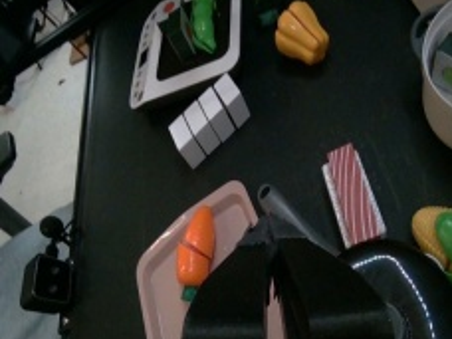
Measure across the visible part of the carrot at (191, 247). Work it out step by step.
True span ≈ 4.0 cm
Edges: (177, 247), (215, 247)
Span in pixels = 215 - 177 = 38 px
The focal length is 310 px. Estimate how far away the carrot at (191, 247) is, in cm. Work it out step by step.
Depth = focal length · true span / span in pixels = 310 · 4.0 / 38 = 32.6 cm
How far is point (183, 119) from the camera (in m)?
0.401
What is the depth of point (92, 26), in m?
0.644
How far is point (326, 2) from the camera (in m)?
0.448
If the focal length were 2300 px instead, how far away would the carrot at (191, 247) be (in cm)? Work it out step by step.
Depth = focal length · true span / span in pixels = 2300 · 4.0 / 38 = 242.1 cm
